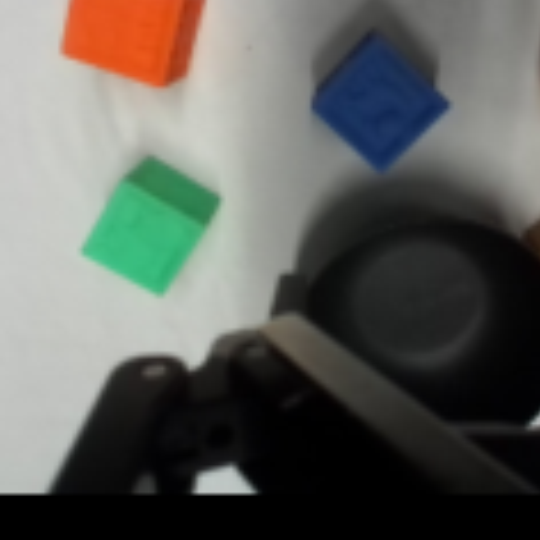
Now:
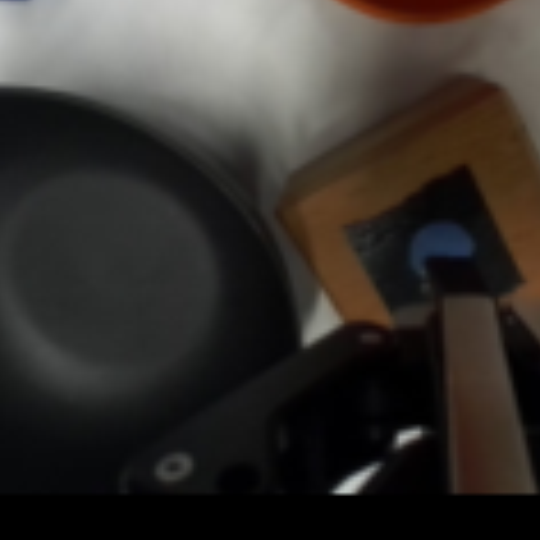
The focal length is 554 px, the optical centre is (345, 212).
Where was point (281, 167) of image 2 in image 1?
[521, 225]
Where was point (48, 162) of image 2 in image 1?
[388, 236]
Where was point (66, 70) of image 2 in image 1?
[397, 183]
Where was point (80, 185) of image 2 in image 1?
[402, 247]
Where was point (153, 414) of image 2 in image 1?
[444, 377]
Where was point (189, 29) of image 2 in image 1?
[470, 154]
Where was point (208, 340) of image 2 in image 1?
[475, 330]
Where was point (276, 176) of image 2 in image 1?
[518, 231]
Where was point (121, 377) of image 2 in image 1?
[420, 357]
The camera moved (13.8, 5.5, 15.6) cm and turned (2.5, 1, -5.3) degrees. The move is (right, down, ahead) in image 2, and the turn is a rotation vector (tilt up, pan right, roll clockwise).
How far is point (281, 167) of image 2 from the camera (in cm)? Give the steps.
In image 1: (521, 225)
Lens distortion: small
Without the rotation = (521, 225) rotated by (-2.5, -1, 5.3) degrees = (508, 265)
Disparity in x = 508 - 281 = 227 px
Pixels from centre = 508 - 345 = 163 px
Depth = (focal length × move right - pixels from centre × move ahead) / disparity = (554 × 13.8 - 163 × 15.6) / 227 = (7645.2 - 2542.8) / 227 = 5102.4 / 227 = 22.5 cm
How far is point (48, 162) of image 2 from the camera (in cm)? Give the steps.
In image 1: (388, 236)
Lens distortion: small
Without the rotation = (388, 236) rotated by (-2.5, -1, 5.3) degrees = (375, 264)
Disparity in x = 375 - 48 = 327 px
Pixels from centre = 375 - 345 = 30 px
Depth = (focal length × move right - pixels from centre × move ahead) / disparity = (554 × 13.8 - 30 × 15.6) / 327 = (7645.2 - 468) / 327 = 7177.2 / 327 = 21.9 cm
